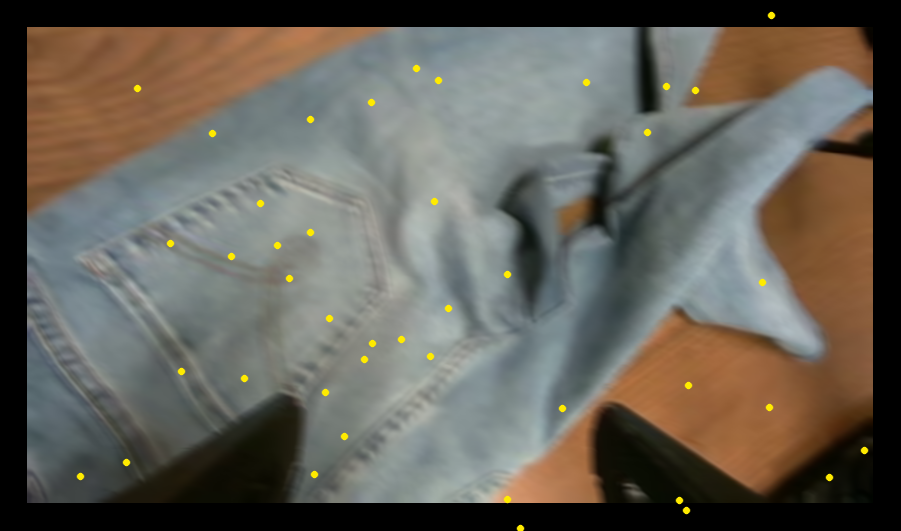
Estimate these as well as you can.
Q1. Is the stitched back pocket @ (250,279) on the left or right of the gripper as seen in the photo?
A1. Left!

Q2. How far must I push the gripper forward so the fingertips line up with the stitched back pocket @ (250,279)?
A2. Close to 16.7 cm.

